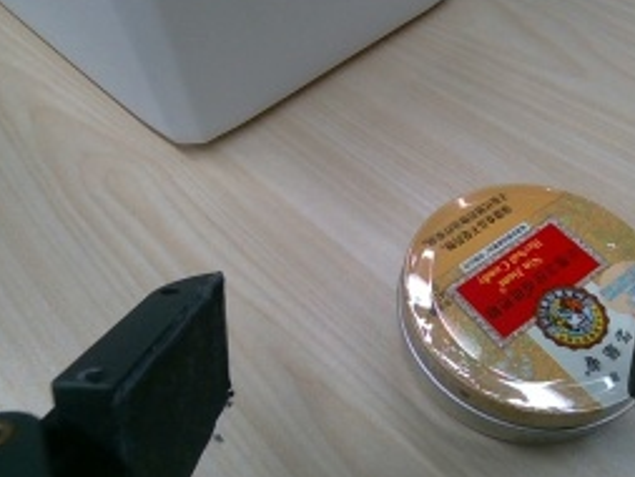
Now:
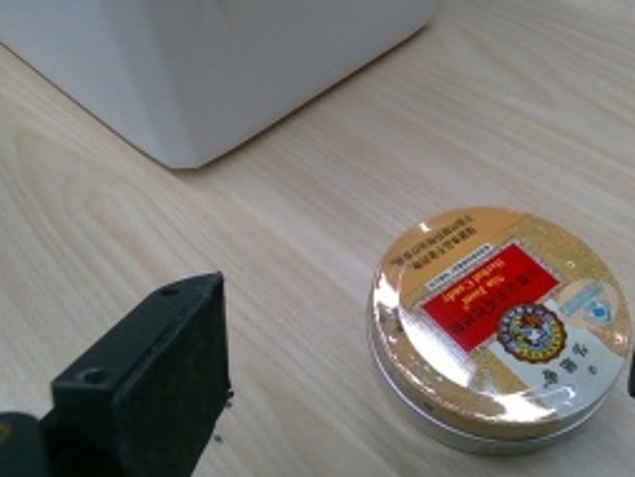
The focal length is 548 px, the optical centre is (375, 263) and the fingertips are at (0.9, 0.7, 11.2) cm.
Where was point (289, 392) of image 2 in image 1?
[316, 376]
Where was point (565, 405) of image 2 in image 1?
[608, 394]
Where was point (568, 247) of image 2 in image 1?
[609, 227]
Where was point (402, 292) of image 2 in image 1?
[435, 274]
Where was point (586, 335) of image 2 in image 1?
[629, 320]
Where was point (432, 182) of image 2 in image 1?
[462, 158]
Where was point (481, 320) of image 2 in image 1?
[519, 303]
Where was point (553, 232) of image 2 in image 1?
[593, 211]
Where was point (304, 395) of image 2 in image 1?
[332, 379]
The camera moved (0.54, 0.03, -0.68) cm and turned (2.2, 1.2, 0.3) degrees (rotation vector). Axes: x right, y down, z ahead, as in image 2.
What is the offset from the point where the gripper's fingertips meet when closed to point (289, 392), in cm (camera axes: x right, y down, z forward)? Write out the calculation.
Same point in image 1: (316, 376)
Lens distortion: small
Corrected for the turn = (316, 376) rotated by (-2.2, -1.2, -0.3) degrees = (304, 399)
Disparity in x = 304 - 289 = 15 px
Pixels from centre = 304 - 375 = -71 px
Depth = (focal length · move right - pixels from centre · move ahead) / disparity = (548 · 0.54 - (-71) · (-0.68)) / 15 = (295.92 - 48.28) / 15 = 247.64 / 15 = 16.5 cm
Right of the camera = (x - centre x) · depth / focal length = (289 - 375) · 16.5 / 548 = -2.6 cm
Down from the camera = (y - centre y) · depth / focal length = (392 - 263) · 16.5 / 548 = 3.9 cm
From the fingertips = (right, down, depth) - fingertips = (-2.6, 3.9, 16.5) - (0.9, 0.7, 11.2) = (-3.5, 3.2, 5.3) cm
Is that point where the fingertips would close? no
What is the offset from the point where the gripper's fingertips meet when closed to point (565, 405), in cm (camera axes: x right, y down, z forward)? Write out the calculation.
Same point in image 1: (608, 394)
Lens distortion: small
Corrected for the turn = (608, 394) rotated by (-2.2, -1.2, -0.3) degrees = (598, 414)
Disparity in x = 598 - 565 = 33 px
Pixels from centre = 598 - 375 = 223 px
Depth = (focal length · move right - pixels from centre · move ahead) / disparity = (548 · 0.54 - 223 · (-0.68)) / 33 = (295.92 - (-151.64)) / 33 = 447.56 / 33 = 13.6 cm
Right of the camera = (x - centre x) · depth / focal length = (565 - 375) · 13.6 / 548 = 4.7 cm
Down from the camera = (y - centre y) · depth / focal length = (405 - 263) · 13.6 / 548 = 3.5 cm
From the fingertips = (right, down, depth) - fingertips = (4.7, 3.5, 13.6) - (0.9, 0.7, 11.2) = (3.8, 2.8, 2.4) cm
Is that point where the fingertips would close? no
